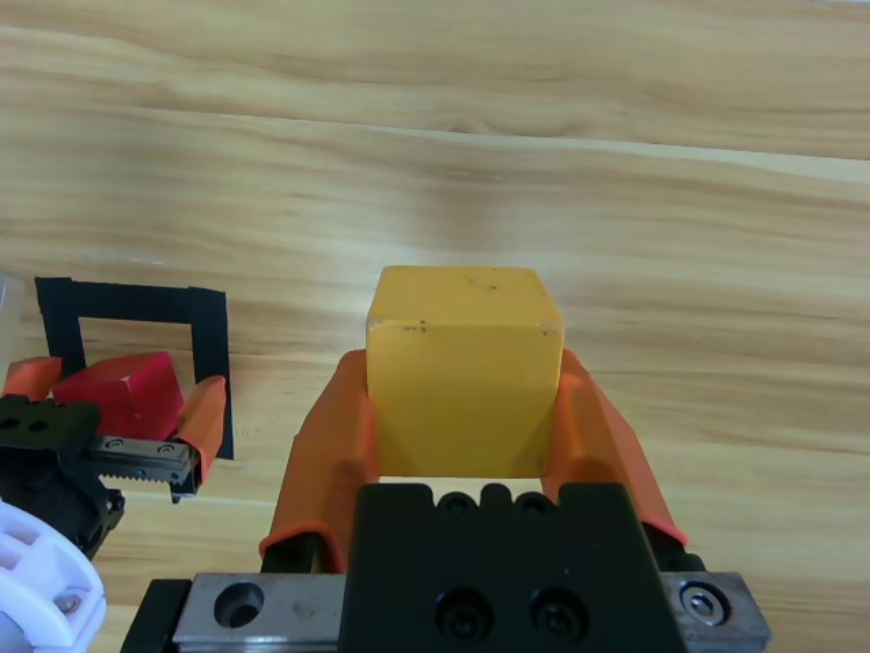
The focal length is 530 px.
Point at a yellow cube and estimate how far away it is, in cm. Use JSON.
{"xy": [465, 358], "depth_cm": 11.2}
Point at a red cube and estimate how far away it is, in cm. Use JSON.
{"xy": [135, 385], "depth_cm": 26.0}
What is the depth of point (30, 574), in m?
0.160
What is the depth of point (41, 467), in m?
0.192
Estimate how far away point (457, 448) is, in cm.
12.2
